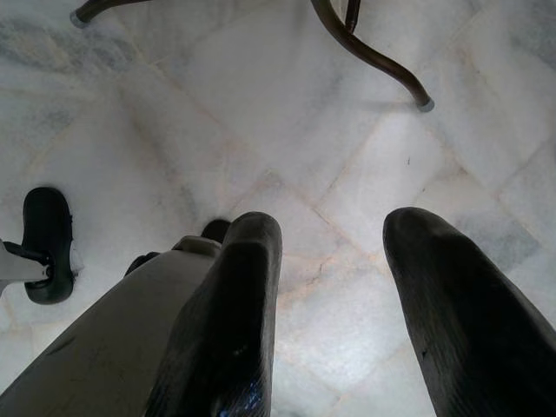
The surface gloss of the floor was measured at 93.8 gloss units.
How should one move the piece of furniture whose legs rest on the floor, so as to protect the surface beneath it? Lift it rather than drag it.
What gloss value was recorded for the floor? 93.8 gloss units
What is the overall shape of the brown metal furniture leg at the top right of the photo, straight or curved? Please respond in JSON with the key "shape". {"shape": "curved"}
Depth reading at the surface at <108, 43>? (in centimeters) 60.6
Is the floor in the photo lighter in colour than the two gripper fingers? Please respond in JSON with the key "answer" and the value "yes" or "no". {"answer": "yes"}
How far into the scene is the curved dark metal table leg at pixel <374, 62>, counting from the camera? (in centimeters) 54.3
